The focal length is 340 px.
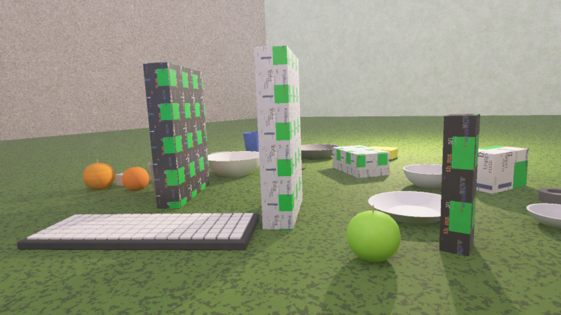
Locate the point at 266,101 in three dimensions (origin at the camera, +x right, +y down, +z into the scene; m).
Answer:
(-0.022, -0.088, 0.543)

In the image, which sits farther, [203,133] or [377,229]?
[203,133]

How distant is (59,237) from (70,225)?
5.4cm

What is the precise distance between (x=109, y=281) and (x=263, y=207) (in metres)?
0.245

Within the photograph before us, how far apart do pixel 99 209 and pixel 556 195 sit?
0.909 metres

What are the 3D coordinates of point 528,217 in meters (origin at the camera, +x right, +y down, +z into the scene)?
(0.421, 0.103, 0.586)

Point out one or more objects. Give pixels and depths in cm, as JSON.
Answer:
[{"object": "keyboard", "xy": [146, 232], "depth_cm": 53.9}, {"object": "box", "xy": [459, 182], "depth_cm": 44.6}, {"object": "bowl", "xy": [233, 165], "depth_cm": 95.6}]

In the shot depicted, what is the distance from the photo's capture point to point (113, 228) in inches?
22.20

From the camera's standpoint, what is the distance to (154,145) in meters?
0.700

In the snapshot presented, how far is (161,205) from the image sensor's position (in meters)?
0.720

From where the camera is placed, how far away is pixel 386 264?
1.444 ft

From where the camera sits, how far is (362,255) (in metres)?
0.434

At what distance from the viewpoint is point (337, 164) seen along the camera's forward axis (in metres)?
1.052

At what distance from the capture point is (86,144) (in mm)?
2126

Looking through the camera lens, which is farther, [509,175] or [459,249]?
[509,175]

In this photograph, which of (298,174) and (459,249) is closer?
(459,249)

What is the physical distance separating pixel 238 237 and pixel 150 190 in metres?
0.462

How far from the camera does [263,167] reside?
0.561 m
